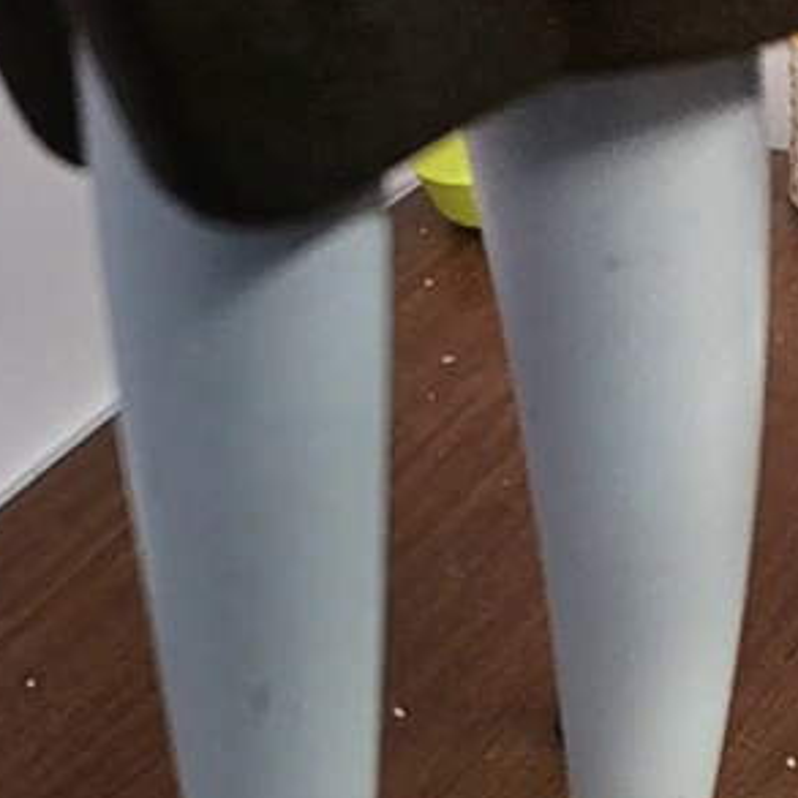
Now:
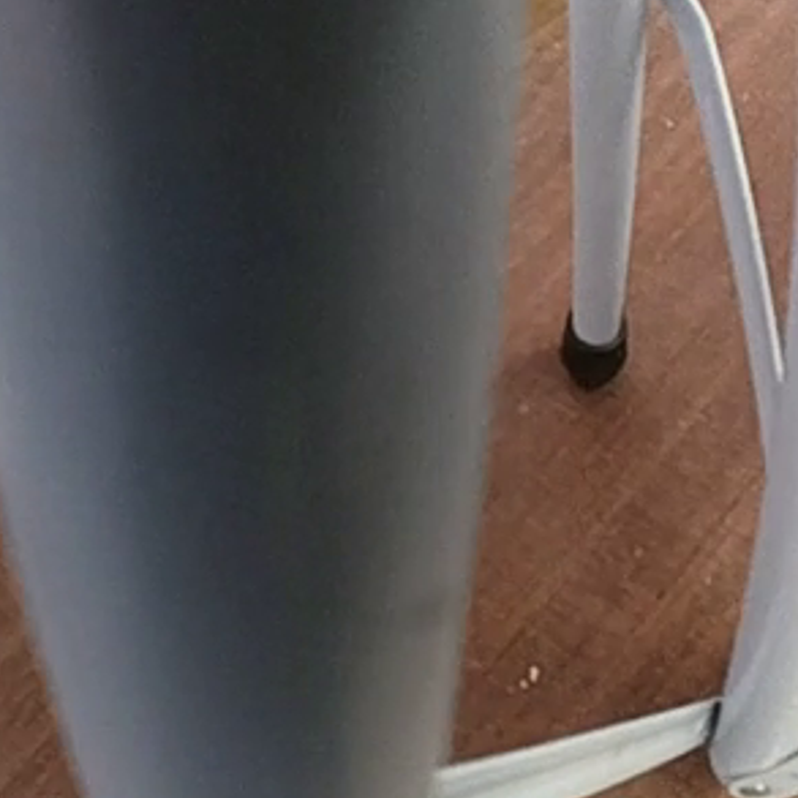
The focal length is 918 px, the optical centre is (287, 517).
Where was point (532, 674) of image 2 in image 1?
out of view
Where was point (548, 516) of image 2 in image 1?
out of view
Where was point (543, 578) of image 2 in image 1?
out of view
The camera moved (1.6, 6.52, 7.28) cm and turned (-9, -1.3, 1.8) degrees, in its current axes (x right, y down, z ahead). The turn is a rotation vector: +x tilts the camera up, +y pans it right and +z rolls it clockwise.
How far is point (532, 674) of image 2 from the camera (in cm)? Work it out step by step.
In image 1: out of view, so can't triangulate
Depth by eye ≈ 21.5 cm
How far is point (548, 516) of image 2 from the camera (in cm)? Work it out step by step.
In image 1: out of view, so can't triangulate
Depth by eye ≈ 23.9 cm
